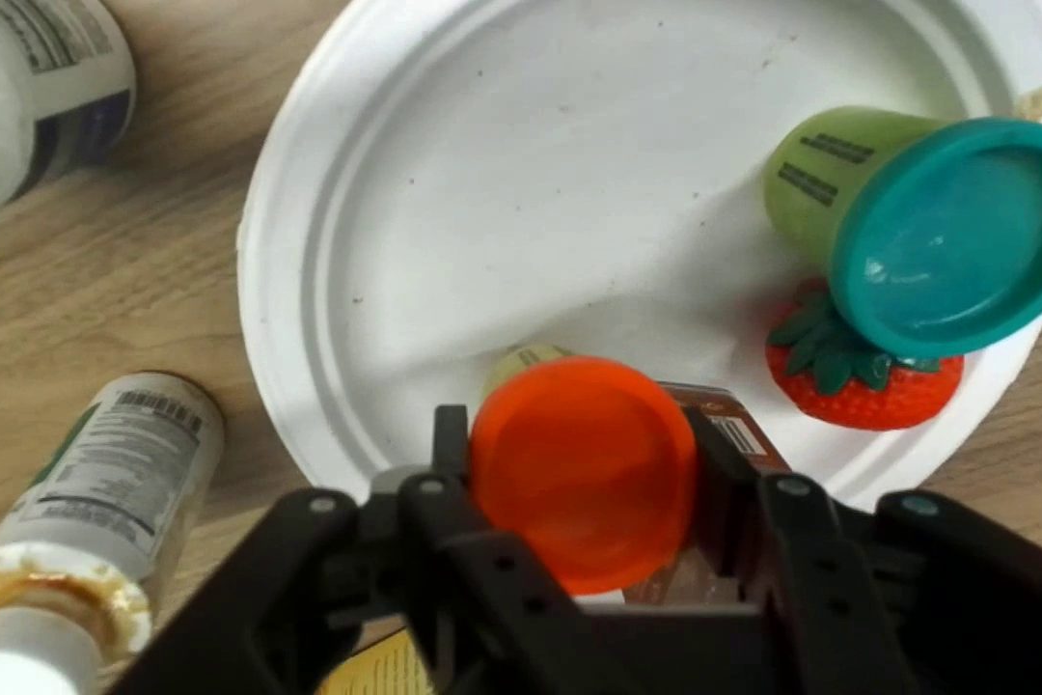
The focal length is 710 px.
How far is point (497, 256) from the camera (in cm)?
19.9
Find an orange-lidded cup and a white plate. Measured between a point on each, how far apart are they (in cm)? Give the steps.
Orange-lidded cup: pixel (582, 492), depth: about 15.1 cm
White plate: pixel (495, 223), depth: about 19.5 cm
Difference across the image: about 6.7 cm
Depth difference = 19.5 - 15.1 = 4.4 cm
Straight-line distance = sqrt(difference across the image^2 + depth difference^2) = sqrt(6.7^2 + 4.4^2) = 8.0 cm
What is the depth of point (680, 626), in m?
0.093
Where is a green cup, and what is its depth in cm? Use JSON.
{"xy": [909, 237], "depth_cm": 14.7}
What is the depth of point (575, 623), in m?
0.085
